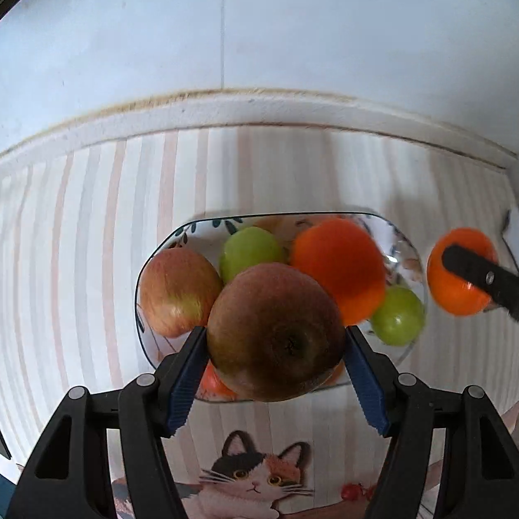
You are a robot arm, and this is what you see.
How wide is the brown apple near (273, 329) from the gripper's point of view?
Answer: 2 in
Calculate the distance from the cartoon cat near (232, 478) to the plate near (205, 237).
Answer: 10 in
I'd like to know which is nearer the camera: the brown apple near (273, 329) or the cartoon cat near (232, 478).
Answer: the brown apple
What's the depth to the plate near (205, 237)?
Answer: 8 in
